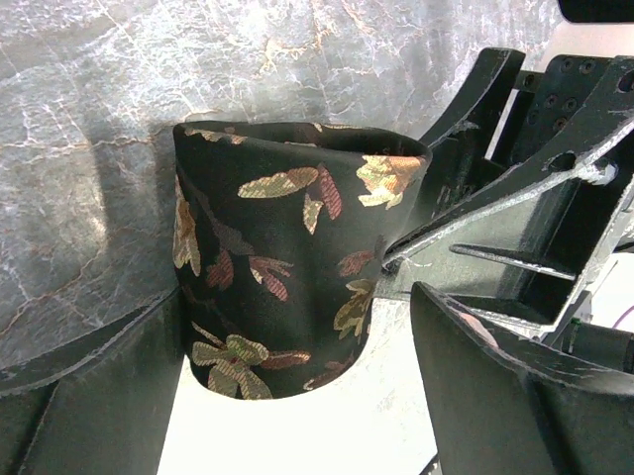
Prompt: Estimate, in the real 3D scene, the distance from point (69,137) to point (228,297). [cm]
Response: 6.6

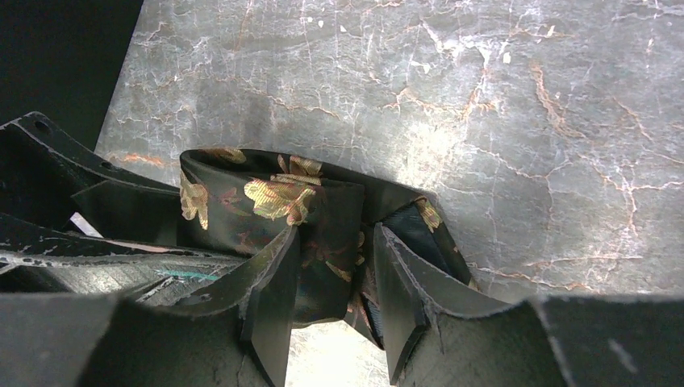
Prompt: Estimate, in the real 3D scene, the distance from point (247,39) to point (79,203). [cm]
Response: 12.4

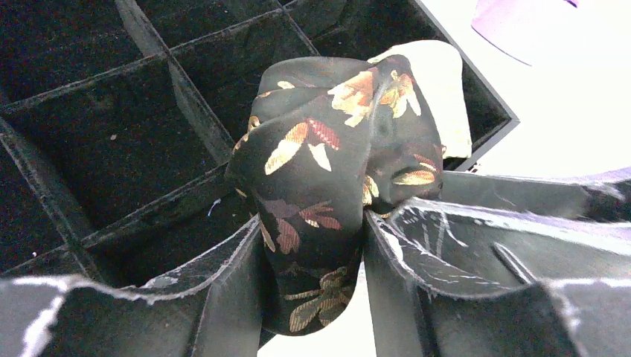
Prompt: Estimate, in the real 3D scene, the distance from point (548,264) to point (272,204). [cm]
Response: 9.0

